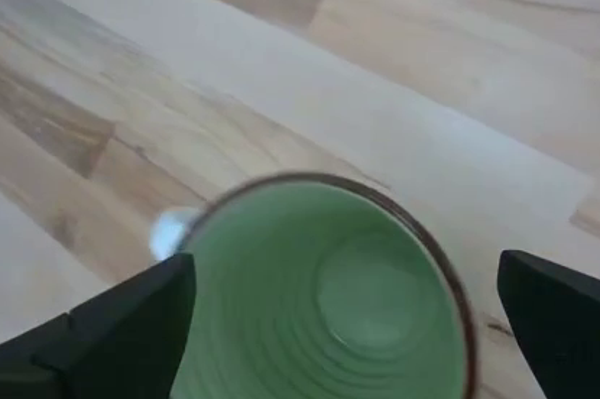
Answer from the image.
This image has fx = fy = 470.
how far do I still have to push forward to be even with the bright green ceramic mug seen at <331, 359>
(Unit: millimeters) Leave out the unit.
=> 64
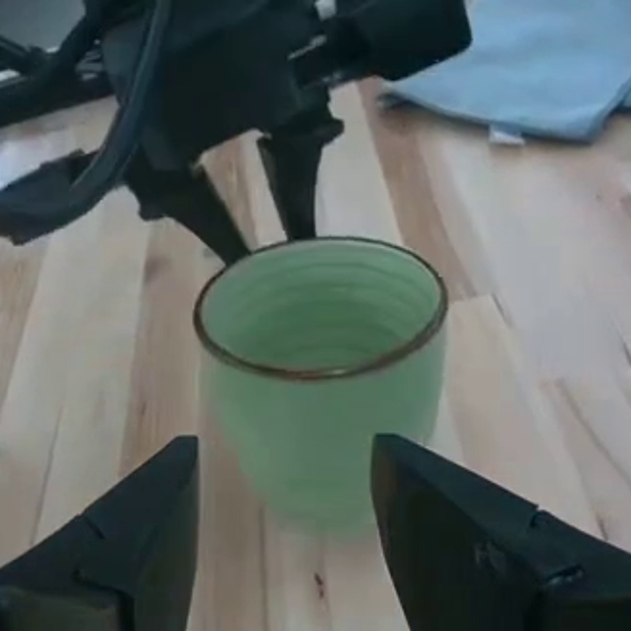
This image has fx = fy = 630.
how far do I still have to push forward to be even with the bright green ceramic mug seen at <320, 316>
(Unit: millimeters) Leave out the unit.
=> 157
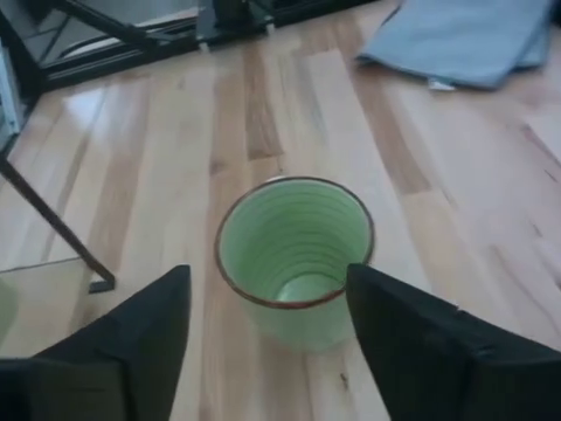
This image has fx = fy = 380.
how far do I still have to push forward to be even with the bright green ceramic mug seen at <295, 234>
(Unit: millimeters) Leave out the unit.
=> 146
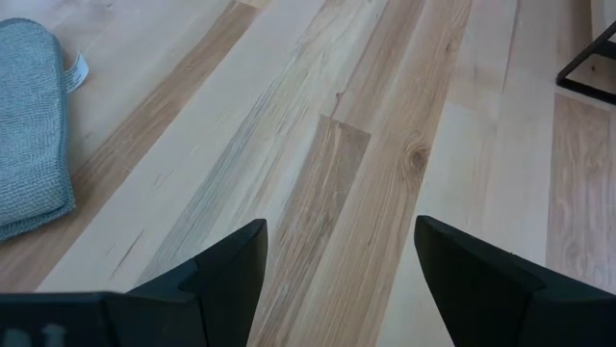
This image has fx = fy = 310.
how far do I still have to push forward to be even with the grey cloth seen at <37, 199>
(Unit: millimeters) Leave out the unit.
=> 55
